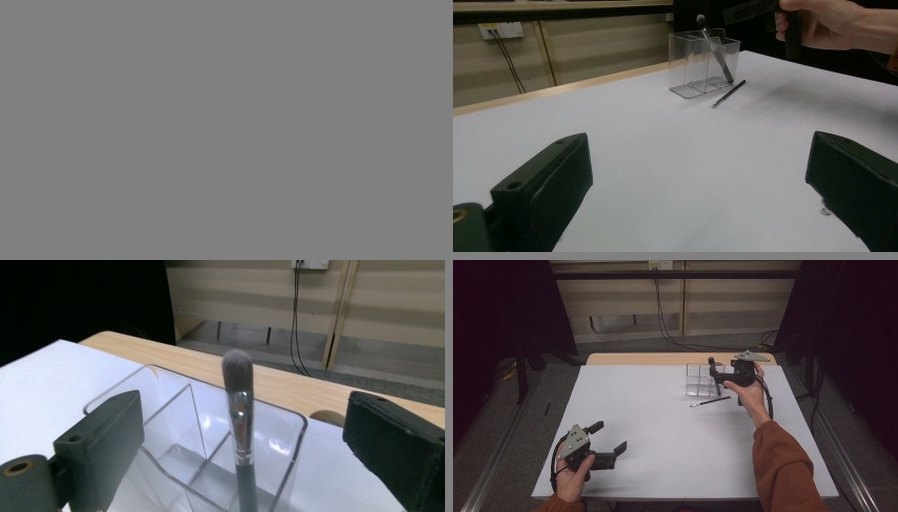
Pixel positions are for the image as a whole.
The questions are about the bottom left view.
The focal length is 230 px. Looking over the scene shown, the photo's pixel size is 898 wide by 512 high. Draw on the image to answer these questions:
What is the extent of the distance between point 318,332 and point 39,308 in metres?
1.37

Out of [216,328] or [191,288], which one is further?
[216,328]

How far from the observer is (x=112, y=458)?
0.07 m

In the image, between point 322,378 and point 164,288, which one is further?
point 322,378

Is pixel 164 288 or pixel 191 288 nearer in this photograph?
pixel 164 288

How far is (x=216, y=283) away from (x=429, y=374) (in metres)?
1.37

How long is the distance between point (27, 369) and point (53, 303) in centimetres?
78.3

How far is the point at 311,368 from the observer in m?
1.47

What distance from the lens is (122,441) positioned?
0.07 m

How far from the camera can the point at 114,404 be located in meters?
0.07

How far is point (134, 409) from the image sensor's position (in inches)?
3.14

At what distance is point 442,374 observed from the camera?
128.7cm

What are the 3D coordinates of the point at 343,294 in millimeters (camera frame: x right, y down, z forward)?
(608, -456, 1131)

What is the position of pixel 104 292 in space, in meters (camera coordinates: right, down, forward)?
(-0.613, -0.482, 1.182)

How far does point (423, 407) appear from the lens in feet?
0.92

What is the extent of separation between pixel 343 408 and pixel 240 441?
20.8 cm

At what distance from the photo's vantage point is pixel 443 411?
270 millimetres
